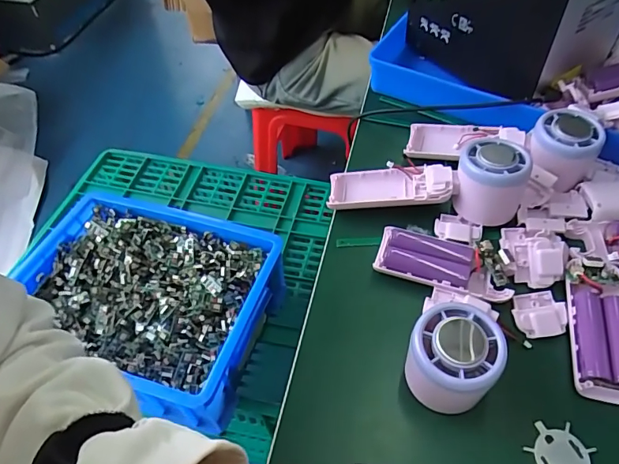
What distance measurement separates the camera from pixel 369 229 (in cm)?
38.2

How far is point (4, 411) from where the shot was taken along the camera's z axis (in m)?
0.27

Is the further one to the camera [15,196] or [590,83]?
[15,196]

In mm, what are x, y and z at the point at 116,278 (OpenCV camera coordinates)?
(-272, 65, 658)

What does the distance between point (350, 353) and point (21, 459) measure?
0.728ft

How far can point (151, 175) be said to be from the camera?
0.93 m

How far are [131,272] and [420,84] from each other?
1.514 ft

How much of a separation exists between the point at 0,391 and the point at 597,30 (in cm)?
54.0

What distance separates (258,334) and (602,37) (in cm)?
56.6

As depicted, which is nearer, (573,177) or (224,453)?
(224,453)

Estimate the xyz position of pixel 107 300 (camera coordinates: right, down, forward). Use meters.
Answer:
(-0.282, 0.096, 0.654)

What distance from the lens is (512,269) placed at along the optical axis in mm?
342

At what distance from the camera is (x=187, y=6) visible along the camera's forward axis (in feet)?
3.66

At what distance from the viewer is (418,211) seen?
1.262 feet

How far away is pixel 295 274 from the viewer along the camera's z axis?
0.79m

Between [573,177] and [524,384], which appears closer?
[524,384]

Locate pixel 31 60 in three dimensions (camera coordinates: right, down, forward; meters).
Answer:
(-1.057, -0.654, 1.798)

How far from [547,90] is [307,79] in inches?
18.16

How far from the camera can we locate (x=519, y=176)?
340mm

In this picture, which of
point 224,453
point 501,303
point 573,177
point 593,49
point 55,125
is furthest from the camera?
point 55,125

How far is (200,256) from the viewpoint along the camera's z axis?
662 millimetres

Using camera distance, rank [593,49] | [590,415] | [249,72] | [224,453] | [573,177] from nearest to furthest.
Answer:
[224,453] → [590,415] → [573,177] → [593,49] → [249,72]

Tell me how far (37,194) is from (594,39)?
146.2 cm
